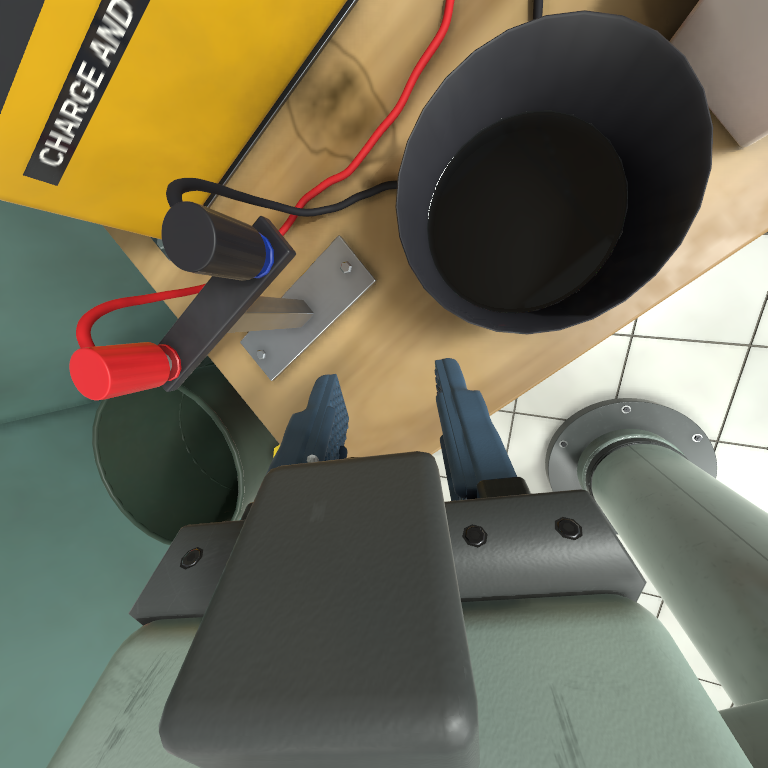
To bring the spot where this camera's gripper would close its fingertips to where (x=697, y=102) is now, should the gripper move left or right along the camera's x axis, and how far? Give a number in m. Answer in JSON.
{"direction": "right", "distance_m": 0.169}

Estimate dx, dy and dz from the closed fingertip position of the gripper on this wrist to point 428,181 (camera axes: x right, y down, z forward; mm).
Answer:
(33, -167, 98)

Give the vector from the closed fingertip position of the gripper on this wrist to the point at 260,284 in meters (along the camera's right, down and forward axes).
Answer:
(-0.083, -0.068, 0.048)

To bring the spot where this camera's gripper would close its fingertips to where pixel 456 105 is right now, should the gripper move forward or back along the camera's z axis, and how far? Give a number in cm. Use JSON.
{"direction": "forward", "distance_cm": 6.2}

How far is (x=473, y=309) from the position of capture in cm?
26.6

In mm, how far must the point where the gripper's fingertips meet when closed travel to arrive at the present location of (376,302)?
194

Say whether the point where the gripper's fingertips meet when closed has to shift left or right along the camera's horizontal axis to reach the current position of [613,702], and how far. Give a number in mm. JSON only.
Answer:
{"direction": "right", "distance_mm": 27}

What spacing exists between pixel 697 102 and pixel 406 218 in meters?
0.17

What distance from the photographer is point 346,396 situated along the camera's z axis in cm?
36.1

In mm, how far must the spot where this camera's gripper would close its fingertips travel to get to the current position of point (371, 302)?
195

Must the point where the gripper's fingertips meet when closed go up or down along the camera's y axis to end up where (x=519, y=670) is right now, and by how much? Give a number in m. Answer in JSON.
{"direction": "down", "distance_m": 0.037}

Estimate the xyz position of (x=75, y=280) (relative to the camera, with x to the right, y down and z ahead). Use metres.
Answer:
(-0.588, -0.197, 0.606)

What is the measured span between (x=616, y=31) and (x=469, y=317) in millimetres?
173

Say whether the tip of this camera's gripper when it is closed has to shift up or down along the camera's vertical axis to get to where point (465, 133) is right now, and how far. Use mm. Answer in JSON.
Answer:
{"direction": "up", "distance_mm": 200}

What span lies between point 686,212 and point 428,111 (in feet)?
0.56

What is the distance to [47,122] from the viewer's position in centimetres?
21.0

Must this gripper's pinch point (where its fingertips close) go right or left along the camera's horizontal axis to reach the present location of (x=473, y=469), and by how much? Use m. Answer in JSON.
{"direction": "right", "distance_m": 0.023}

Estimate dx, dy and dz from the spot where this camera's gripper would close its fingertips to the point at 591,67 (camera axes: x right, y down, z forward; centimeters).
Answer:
(12.9, -20.4, 4.4)

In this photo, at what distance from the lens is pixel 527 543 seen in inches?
2.37

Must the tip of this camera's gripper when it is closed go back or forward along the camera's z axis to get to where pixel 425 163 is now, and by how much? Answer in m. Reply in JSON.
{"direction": "forward", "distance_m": 0.082}
